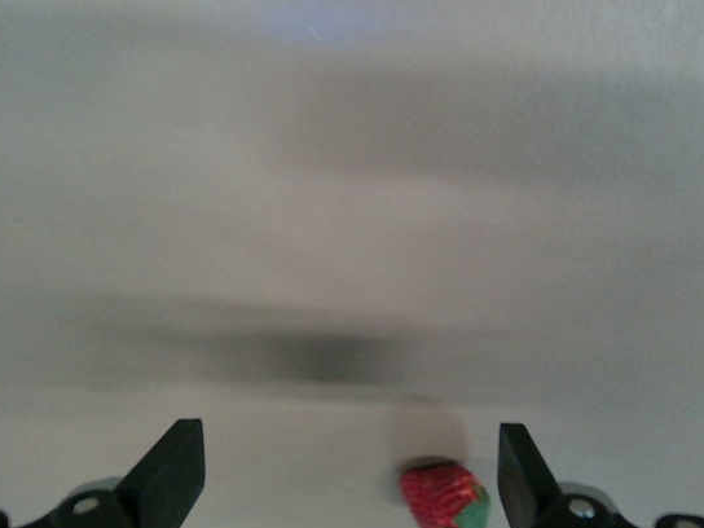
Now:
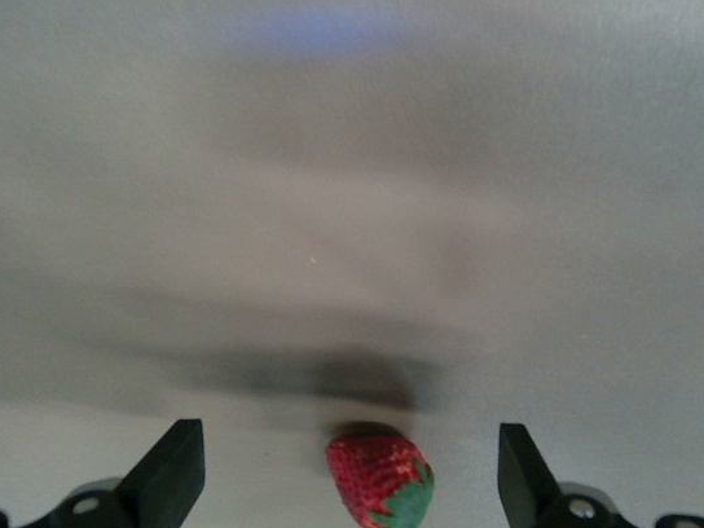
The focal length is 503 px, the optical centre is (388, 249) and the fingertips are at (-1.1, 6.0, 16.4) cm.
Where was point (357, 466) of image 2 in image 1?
[428, 493]
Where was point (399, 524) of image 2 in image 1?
out of view
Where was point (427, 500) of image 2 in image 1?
[486, 515]
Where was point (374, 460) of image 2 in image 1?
[441, 486]
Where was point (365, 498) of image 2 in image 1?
[438, 518]
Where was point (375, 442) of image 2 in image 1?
[439, 472]
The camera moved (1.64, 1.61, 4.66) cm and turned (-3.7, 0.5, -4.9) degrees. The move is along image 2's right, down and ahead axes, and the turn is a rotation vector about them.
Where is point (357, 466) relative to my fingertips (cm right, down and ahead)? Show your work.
Match in image 1: (428, 493)
Lens distortion: small
With the camera's turn undone = (428, 493) rotated by (3.7, -0.5, 4.9) degrees = (404, 456)
Disparity in x = 404 − 357 = 47 px
Pixels from centre = 404 − 388 = 16 px
Depth = (focal length × move right − pixels from centre × move ahead) / disparity = (503 × 1.64 − 16 × 4.66) / 47 = (824.92 − 74.56) / 47 = 750.36 / 47 = 16.0 cm
Right of the camera = (x − centre x) × depth / focal length = (357 − 388) × 16.0 / 503 = -1.0 cm
Down from the camera = (y − centre y) × depth / focal length = (466 − 249) × 16.0 / 503 = 6.9 cm
Offset = (right, down, depth) − fingertips = (-1.0, 6.9, 16.0) − (-1.1, 6.0, 16.4) = (0.1, 0.9, -0.4) cm
Would closing now pinch that exact spot? yes
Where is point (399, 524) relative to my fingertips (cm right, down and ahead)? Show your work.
Match in image 1: out of view, so can't triangulate
Depth ≈ 15.4 cm
Right of the camera = (x − centre x) × depth / focal length = (399 − 388) × 15.4 / 503 = 0.3 cm
Down from the camera = (y − centre y) × depth / focal length = (524 − 249) × 15.4 / 503 = 8.4 cm
Offset = (right, down, depth) − fingertips = (0.3, 8.4, 15.4) − (-1.1, 6.0, 16.4) = (1.4, 2.4, -1.0) cm
Would closing now pinch that exact spot? no
